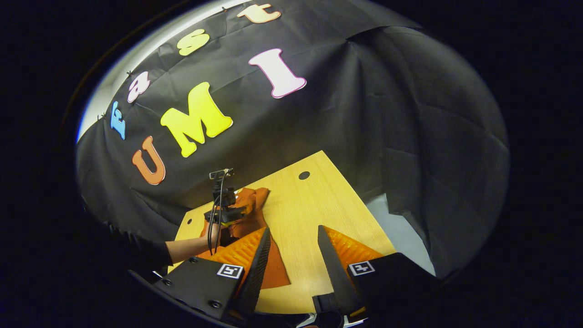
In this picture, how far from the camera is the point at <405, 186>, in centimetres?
73.7 centimetres
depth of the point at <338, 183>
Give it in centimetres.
53.3 centimetres
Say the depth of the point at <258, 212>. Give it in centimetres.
58.0 centimetres
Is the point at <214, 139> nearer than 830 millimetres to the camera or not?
yes
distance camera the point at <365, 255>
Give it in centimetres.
8.0 centimetres
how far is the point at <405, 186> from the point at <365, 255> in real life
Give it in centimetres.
94.2 centimetres
